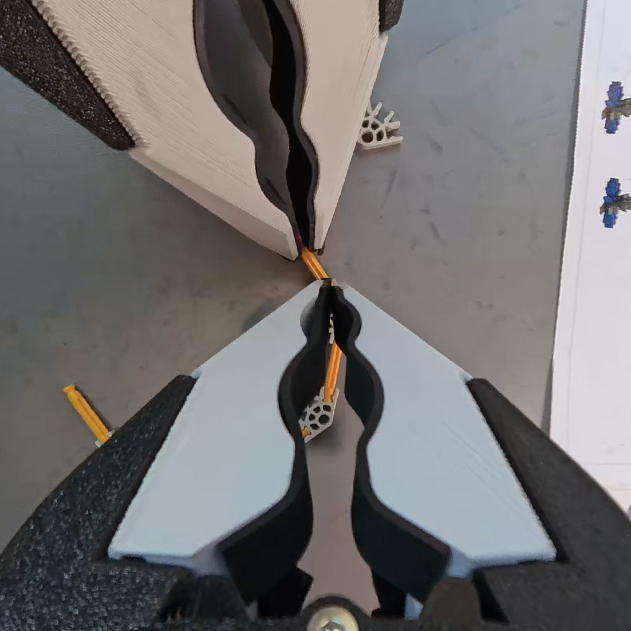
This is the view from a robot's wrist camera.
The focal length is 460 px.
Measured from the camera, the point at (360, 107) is 4.4 inches away.
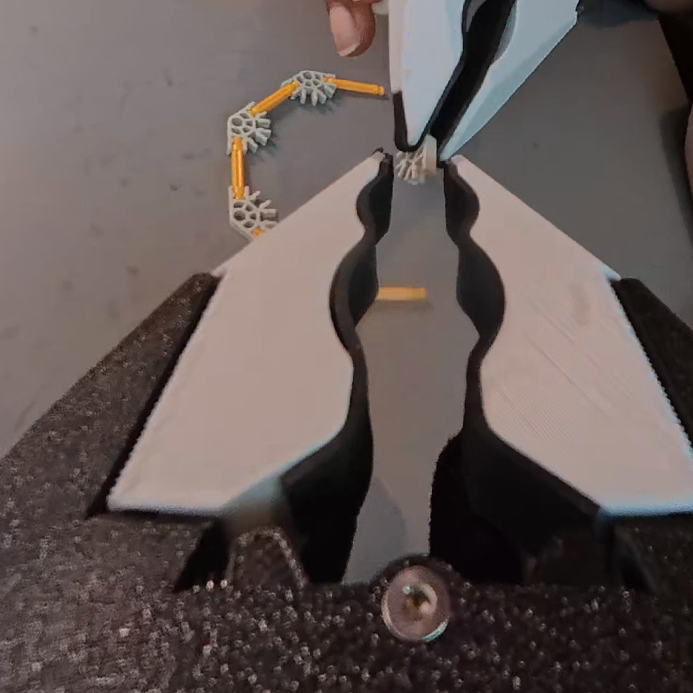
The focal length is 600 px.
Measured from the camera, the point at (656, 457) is 2.7 inches away.
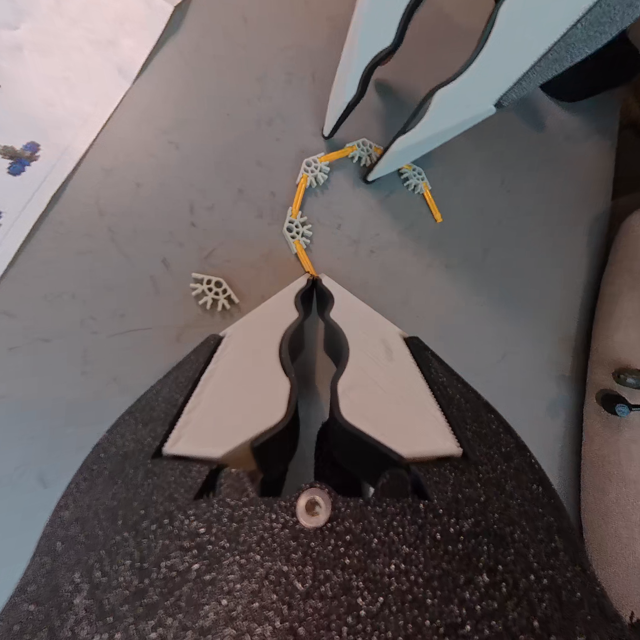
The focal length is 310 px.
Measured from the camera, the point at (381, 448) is 2.6 inches away.
